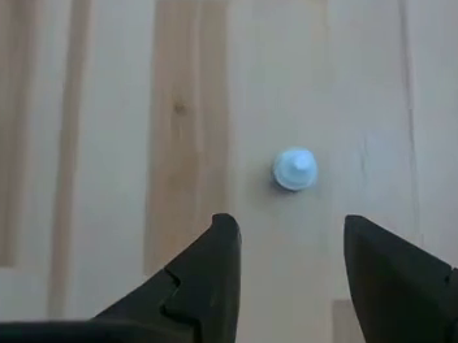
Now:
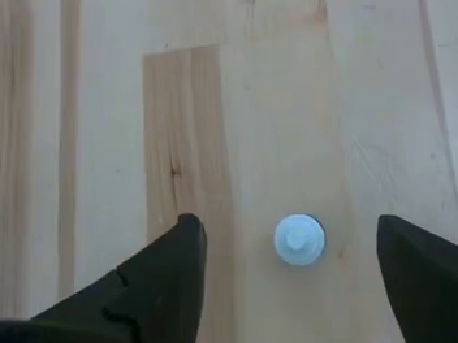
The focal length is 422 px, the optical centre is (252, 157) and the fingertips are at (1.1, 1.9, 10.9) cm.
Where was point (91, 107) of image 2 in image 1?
[101, 39]
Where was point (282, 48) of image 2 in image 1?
[285, 13]
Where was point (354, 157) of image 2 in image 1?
[336, 115]
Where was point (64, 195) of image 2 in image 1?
[67, 118]
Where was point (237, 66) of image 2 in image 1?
[243, 22]
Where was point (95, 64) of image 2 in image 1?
out of view
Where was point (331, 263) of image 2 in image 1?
[309, 198]
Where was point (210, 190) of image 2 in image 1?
[210, 124]
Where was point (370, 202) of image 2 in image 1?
[346, 153]
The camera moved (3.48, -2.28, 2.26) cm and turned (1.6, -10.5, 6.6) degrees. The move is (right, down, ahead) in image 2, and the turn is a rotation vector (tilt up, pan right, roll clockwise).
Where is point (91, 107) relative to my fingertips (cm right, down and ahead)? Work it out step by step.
Match in image 1: (101, 39)
Lens distortion: small
Corrected for the turn = (101, 39) rotated by (-1.6, 10.5, -6.6) degrees = (173, 70)
Shift in x = 173 - 91 = 82 px
Pixels from centre = 173 - 252 = -79 px
Depth = (focal length * move right - pixels from centre * move ahead) / shift = (422 * 3.48 - (-79) * 2.26) / 82 = (1468.56 - (-178.54)) / 82 = 1647.1 / 82 = 20.1 cm
Right of the camera = (x - centre x) * depth / focal length = (91 - 252) * 20.1 / 422 = -7.7 cm
Down from the camera = (y - centre y) * depth / focal length = (107 - 157) * 20.1 / 422 = -2.4 cm
From the fingertips = (right, down, depth) - fingertips = (-7.7, -2.4, 20.1) - (1.1, 1.9, 10.9) = (-8.8, -4.3, 9.2) cm
Is that point where the fingertips would close? no
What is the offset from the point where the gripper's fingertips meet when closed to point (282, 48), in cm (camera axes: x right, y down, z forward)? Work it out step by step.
Match in image 1: (285, 13)
Lens distortion: small
Corrected for the turn = (285, 13) rotated by (-1.6, 10.5, -6.6) degrees = (347, 15)
Shift in x = 347 - 282 = 65 px
Pixels from centre = 347 - 252 = 95 px
Depth = (focal length * move right - pixels from centre * move ahead) / shift = (422 * 3.48 - 95 * 2.26) / 65 = (1468.56 - 214.7) / 65 = 1253.86 / 65 = 19.3 cm
Right of the camera = (x - centre x) * depth / focal length = (282 - 252) * 19.3 / 422 = 1.4 cm
Down from the camera = (y - centre y) * depth / focal length = (48 - 157) * 19.3 / 422 = -5.0 cm
From the fingertips = (right, down, depth) - fingertips = (1.4, -5.0, 19.3) - (1.1, 1.9, 10.9) = (0.3, -6.9, 8.4) cm
Is that point where the fingertips would close? no
